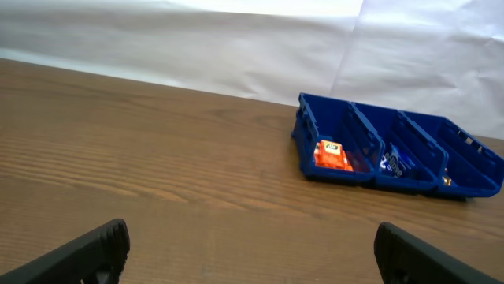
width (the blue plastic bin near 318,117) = 0.150 m
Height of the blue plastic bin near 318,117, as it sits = 0.083 m
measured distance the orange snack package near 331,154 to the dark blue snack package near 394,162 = 0.106 m
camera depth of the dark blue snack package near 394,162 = 0.410 m
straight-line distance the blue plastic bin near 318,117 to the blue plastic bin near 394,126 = 0.142 m
